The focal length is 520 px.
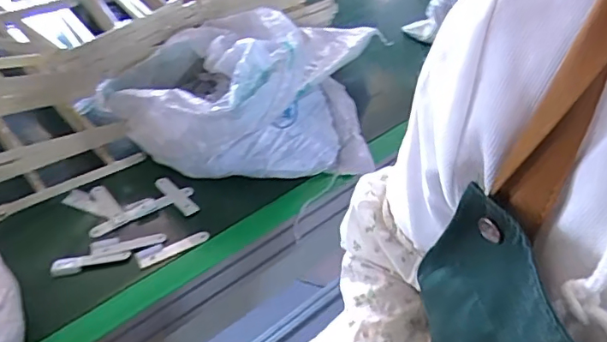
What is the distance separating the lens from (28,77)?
31.81 inches

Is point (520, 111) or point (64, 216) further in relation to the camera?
point (64, 216)

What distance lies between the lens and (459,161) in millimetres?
238

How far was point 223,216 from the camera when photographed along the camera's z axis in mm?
763

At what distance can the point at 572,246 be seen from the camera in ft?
0.685

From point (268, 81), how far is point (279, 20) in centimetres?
13.1

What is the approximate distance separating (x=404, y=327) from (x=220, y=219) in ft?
1.420

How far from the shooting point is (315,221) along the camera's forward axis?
0.818m

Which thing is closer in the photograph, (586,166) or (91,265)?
(586,166)

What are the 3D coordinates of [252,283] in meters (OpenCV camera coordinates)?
(-0.078, 0.171, 0.796)

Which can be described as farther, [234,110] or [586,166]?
[234,110]

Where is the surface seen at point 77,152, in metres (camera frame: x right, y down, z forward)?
(-0.364, -0.030, 0.837)

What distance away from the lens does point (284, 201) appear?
2.549 feet

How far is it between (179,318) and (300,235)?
21.6 cm

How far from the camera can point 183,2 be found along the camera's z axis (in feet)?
2.839

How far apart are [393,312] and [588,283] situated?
0.659 ft

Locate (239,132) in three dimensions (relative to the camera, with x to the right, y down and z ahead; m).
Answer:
(-0.091, -0.055, 0.739)

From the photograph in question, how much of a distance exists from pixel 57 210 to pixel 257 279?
1.038 ft

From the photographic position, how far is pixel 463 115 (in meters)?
0.227

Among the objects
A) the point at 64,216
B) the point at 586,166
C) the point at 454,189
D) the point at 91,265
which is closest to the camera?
the point at 586,166

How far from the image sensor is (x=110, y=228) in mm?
741

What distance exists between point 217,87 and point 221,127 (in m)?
0.208

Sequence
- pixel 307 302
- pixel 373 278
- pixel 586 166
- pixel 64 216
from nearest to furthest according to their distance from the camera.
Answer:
pixel 586 166
pixel 373 278
pixel 64 216
pixel 307 302
